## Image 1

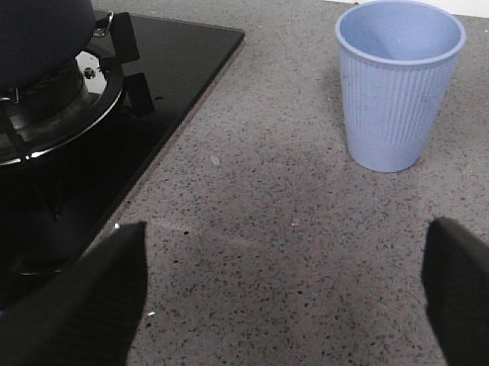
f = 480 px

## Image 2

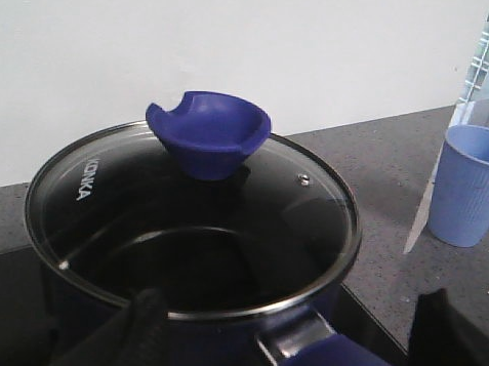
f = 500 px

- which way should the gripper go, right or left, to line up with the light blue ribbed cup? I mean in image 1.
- right
